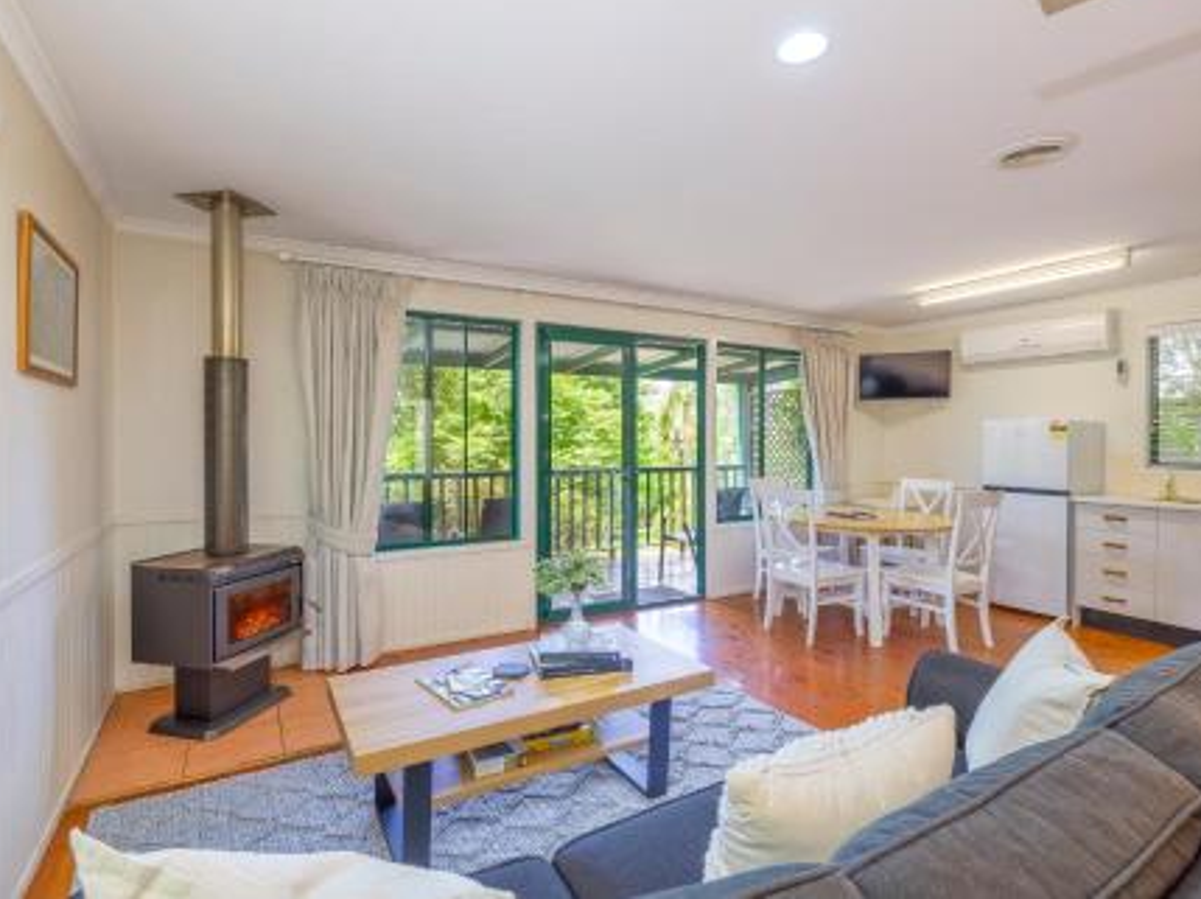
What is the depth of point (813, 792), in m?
0.882
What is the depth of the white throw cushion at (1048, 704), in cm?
124.2
